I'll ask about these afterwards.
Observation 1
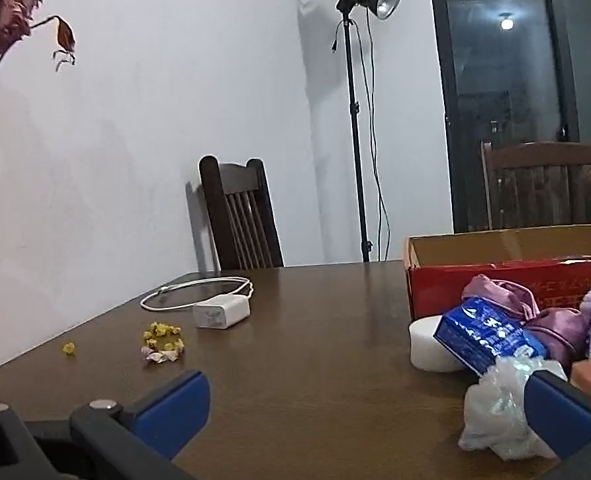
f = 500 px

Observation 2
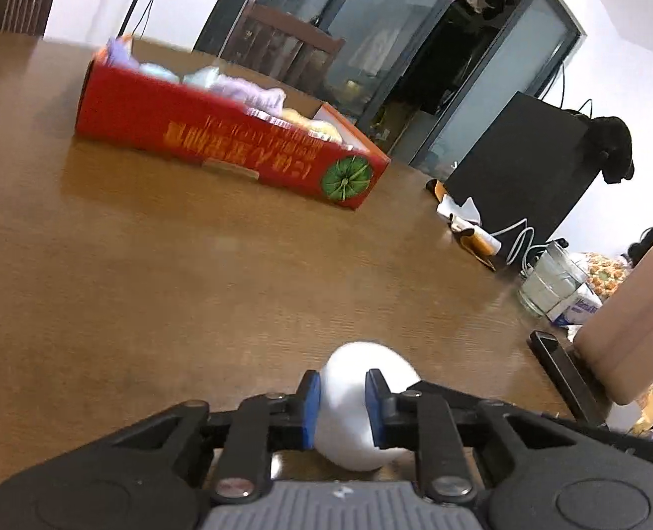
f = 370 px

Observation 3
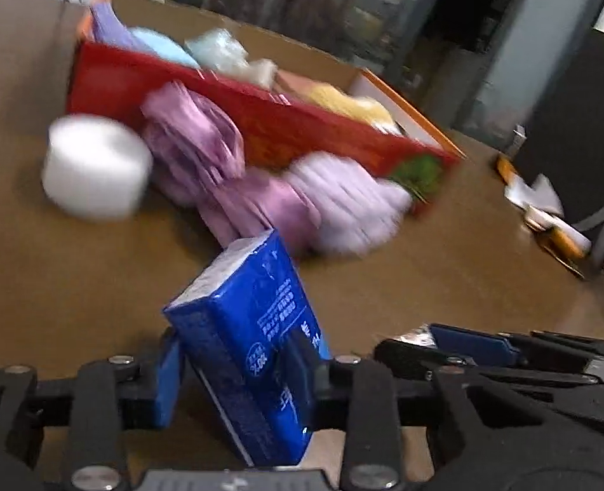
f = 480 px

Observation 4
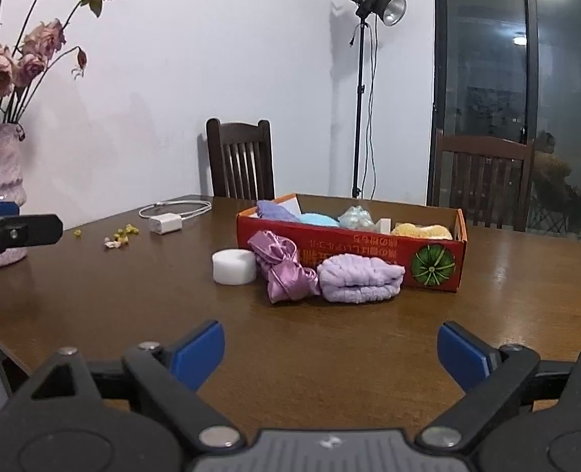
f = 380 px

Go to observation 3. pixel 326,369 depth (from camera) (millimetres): 108
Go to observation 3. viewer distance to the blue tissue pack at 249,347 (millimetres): 132
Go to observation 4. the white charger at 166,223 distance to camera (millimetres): 715
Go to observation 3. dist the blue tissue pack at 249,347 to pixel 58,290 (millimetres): 110
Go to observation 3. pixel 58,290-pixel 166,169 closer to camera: pixel 58,290
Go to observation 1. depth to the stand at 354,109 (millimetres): 1967
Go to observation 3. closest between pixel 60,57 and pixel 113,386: pixel 113,386
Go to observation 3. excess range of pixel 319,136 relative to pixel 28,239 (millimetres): 139
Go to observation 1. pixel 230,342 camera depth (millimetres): 526
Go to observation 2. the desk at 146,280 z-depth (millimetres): 190
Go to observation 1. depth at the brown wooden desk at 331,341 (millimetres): 487
